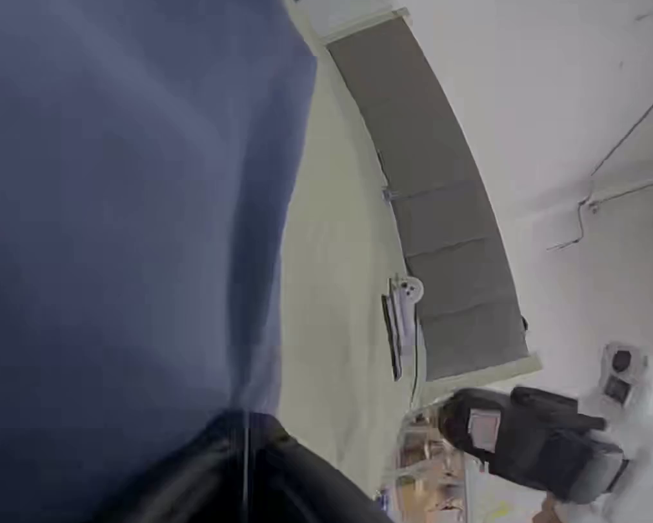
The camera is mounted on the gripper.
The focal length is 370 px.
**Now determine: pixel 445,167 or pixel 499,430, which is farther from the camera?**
Checking pixel 445,167 against pixel 499,430, the farther from the camera turns out to be pixel 445,167.

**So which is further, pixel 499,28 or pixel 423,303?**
For pixel 499,28 versus pixel 423,303, the deeper object is pixel 499,28.

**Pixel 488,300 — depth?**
The z-distance from the camera to pixel 488,300 is 90.2 cm.

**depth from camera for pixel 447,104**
Pixel 447,104 lies at roughly 99.9 cm from the camera.

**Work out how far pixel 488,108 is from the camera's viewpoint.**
Pixel 488,108 has a depth from the camera of 196.4 cm.

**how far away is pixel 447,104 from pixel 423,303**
Pixel 447,104 lies at a distance from pixel 423,303 of about 57.7 cm.

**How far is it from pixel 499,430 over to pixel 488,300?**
The real-world distance between pixel 499,430 and pixel 488,300 is approximately 79.0 cm.

